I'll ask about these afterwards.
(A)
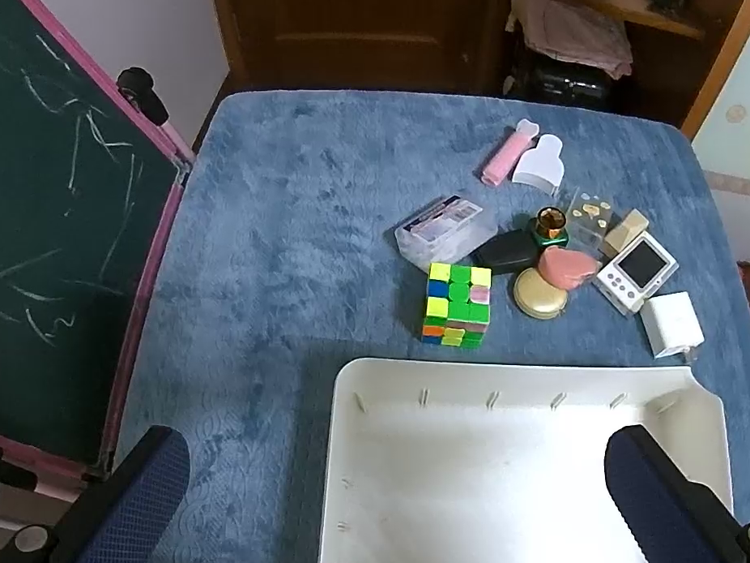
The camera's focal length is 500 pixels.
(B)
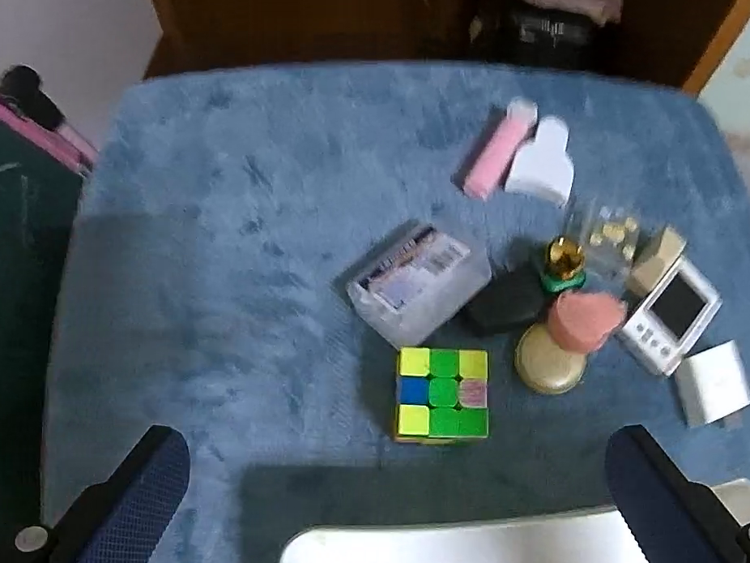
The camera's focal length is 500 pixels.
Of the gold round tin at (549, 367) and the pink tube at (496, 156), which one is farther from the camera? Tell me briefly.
The pink tube is farther.
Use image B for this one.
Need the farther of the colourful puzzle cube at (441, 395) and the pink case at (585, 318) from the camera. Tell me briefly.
The pink case is more distant.
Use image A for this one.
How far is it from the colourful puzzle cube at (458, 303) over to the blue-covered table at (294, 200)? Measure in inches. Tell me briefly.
It's about 8.7in.
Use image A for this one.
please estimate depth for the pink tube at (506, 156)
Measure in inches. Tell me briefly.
Depth: 20.8in.
